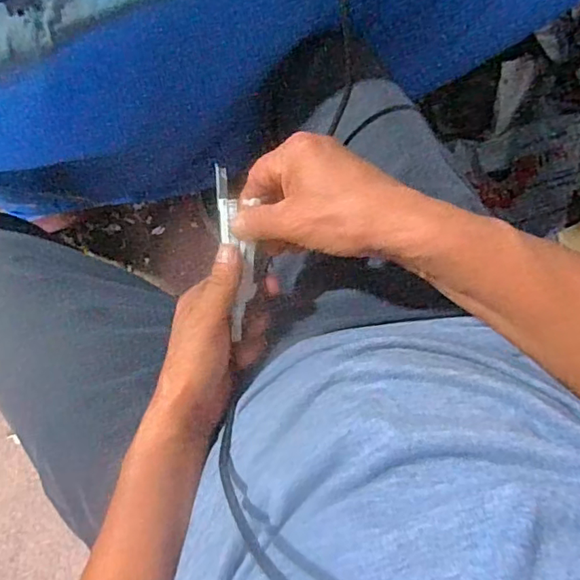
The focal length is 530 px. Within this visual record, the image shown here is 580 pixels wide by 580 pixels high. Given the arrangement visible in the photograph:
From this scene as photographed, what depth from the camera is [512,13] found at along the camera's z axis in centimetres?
81.3

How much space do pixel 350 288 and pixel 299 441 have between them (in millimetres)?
168

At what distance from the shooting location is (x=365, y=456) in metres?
0.29

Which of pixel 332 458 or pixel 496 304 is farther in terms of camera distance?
pixel 496 304

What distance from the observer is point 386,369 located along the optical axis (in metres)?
0.34

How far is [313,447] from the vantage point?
300 mm

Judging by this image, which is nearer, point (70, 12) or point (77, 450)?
point (70, 12)

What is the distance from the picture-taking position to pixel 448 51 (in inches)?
33.05

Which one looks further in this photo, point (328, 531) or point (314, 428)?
point (314, 428)

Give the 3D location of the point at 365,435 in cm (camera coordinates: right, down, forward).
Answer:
(3.6, 7.4, 29.3)

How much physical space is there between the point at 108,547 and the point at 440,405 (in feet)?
0.72

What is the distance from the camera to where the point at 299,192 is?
33.4 centimetres

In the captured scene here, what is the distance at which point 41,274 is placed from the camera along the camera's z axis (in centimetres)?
44.8

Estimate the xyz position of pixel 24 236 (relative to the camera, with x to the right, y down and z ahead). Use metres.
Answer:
(-0.245, -0.050, 0.462)

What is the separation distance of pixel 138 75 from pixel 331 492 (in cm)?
47.2

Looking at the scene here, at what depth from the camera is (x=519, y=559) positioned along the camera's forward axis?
0.785 ft

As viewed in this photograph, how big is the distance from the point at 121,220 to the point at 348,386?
751 mm

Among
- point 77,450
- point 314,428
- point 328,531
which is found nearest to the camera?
point 328,531

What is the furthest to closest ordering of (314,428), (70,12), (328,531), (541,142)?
(541,142) > (70,12) > (314,428) > (328,531)

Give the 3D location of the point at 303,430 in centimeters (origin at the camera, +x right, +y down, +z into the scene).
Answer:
(0.5, 7.8, 31.3)

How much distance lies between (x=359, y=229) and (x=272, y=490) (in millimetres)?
153

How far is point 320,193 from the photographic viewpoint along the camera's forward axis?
323 mm

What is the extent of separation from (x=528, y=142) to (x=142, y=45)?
2.291ft
